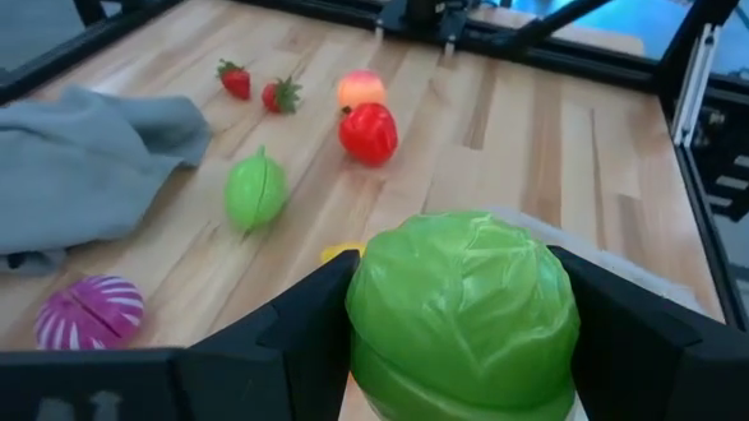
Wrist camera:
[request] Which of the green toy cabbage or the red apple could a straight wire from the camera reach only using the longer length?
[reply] The red apple.
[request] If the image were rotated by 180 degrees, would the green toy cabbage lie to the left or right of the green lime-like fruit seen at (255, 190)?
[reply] Left.
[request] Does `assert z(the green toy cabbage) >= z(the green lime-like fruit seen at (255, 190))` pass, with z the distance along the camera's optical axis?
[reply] No.
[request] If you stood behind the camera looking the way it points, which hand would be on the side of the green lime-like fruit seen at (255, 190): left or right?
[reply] Left.
